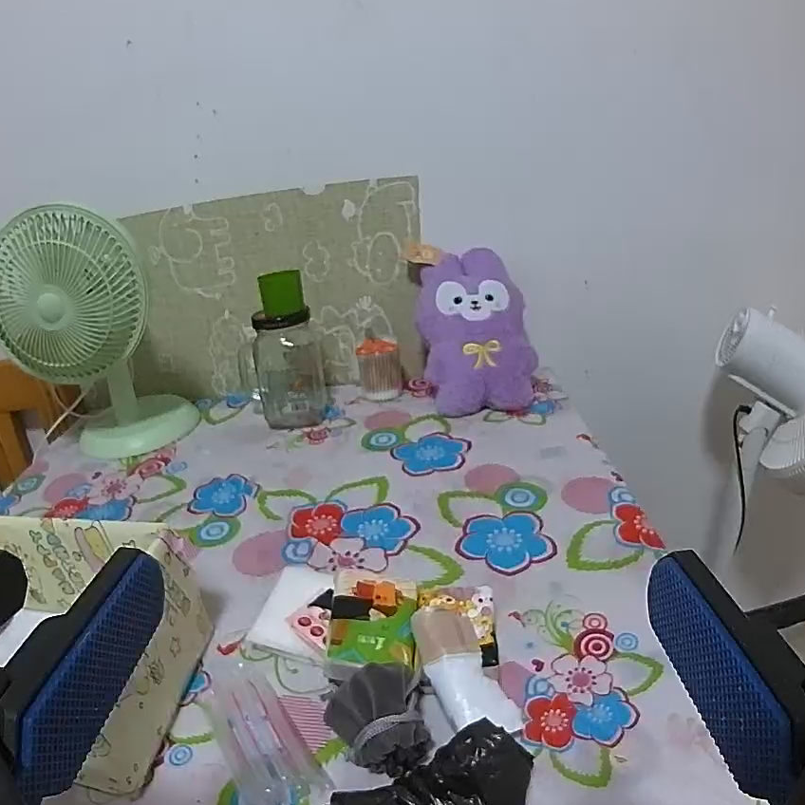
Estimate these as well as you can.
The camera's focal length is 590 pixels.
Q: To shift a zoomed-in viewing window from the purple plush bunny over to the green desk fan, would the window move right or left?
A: left
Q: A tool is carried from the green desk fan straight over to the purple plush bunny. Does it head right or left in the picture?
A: right
